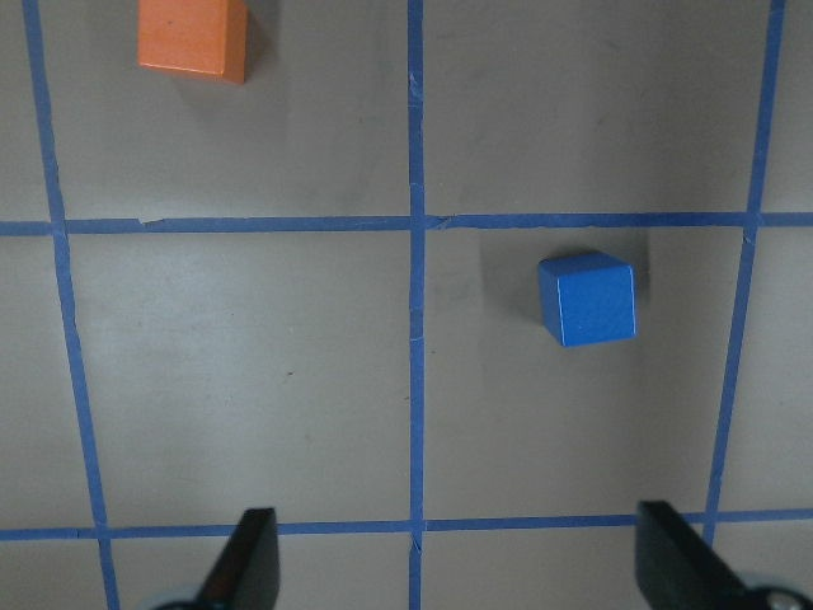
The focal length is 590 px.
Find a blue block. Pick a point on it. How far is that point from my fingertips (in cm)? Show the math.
Where the fingertips would meet: pixel (452, 517), depth ≈ 16.0 cm
Blue block: pixel (588, 289), depth ≈ 37.4 cm
Forward = object depth − fingertip depth = 37.4 − 16.0 = 21.4 cm
Right of the fingertips ≈ 10.2 cm
Down from the fingertips ≈ -6.8 cm
Straight-line distance = √(forward² + right² + down²) = √(21.4² + 10.2² + (-6.8)²) = 24.7 cm
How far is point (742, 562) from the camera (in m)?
0.488
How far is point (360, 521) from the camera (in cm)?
46.7
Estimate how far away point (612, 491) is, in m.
0.468
